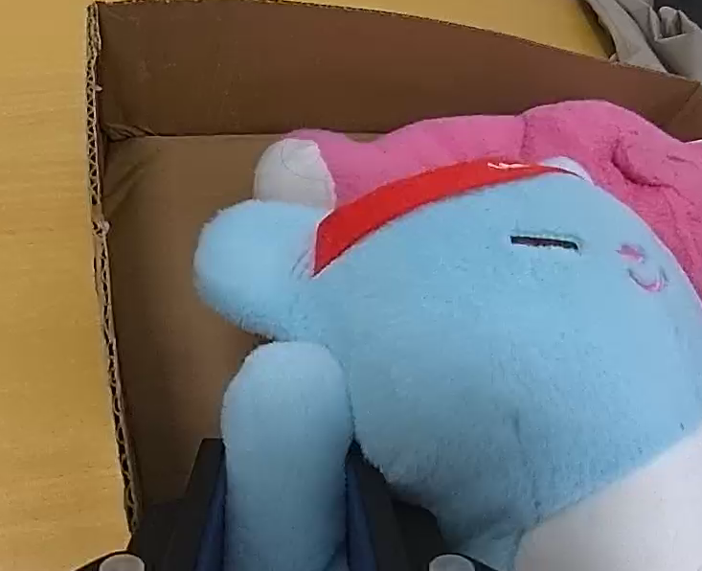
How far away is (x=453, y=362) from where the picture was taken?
0.104 meters

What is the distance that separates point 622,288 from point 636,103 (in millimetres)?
341

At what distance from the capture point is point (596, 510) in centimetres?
8.9

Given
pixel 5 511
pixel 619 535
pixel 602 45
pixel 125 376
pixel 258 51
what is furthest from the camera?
pixel 602 45

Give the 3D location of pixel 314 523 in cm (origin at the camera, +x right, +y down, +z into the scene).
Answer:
(-0.6, 4.3, 10.1)

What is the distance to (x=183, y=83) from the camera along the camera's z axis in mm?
273

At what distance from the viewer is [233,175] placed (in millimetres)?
295

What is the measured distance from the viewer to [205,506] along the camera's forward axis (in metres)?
0.089

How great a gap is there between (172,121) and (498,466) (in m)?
0.253

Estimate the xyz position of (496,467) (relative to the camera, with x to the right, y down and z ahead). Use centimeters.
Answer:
(2.5, 3.0, 9.5)

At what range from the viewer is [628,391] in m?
0.100

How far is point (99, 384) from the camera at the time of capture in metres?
0.220

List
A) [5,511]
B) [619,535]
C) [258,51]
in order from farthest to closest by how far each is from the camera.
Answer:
[258,51], [5,511], [619,535]

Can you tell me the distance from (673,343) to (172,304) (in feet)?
0.646

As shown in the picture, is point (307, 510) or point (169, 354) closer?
point (307, 510)

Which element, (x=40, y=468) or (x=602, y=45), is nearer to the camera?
(x=40, y=468)

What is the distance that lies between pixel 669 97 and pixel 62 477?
0.460 meters

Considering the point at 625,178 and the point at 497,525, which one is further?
the point at 625,178

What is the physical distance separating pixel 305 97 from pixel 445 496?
0.864ft

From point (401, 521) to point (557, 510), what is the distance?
2.7cm

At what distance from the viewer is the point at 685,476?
0.090 m

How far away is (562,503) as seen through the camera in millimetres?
91

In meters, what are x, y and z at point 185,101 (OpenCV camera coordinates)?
(-0.082, -0.094, 0.282)
